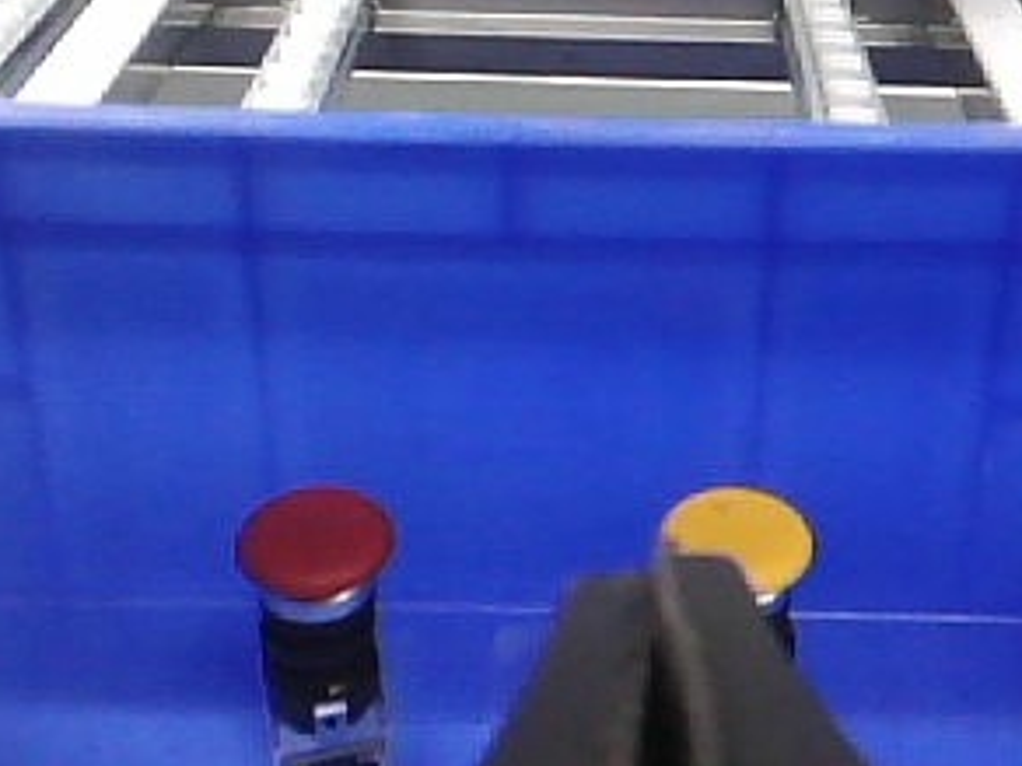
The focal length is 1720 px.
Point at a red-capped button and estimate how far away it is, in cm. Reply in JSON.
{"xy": [320, 543], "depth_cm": 43.0}
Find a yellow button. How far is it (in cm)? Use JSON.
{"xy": [747, 526], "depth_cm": 43.4}
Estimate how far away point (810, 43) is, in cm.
100.9
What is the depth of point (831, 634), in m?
0.51
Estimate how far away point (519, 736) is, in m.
0.09
